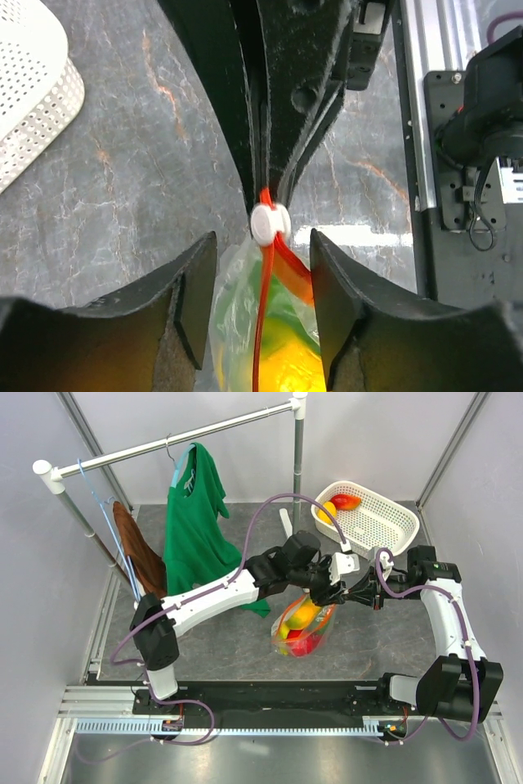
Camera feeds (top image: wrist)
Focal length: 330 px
how far is it the spot at [135, 20] to the white slider near [270, 225]
Give it in cm. Leave out the unit.
Answer:
45.0
Estimate the camera's range to the spot at [198, 223]. Give it in cm. Leave out the unit.
Answer:
37.9
Find the distance between the white slider near [270, 225] and the camera. Give it in cm. Leave out the unit.
Answer:
12.4
Determine the additional camera distance of the spot at [356, 20] over the spot at [339, 313]. Give it in cm. Leave out the unit.
Answer:
2.2
Estimate depth: the spot at [24, 112]. Give it in cm. Leave out the unit.
Answer:
33.0
Work out how far the spot at [438, 129] is from the camera's viewpoint. Give it in cm. Leave out the unit.
Answer:
38.3
Estimate how far the spot at [356, 20] lies from the spot at [24, 112] in the physical scene. Give it in cm. Leave out the unit.
Answer:
34.7
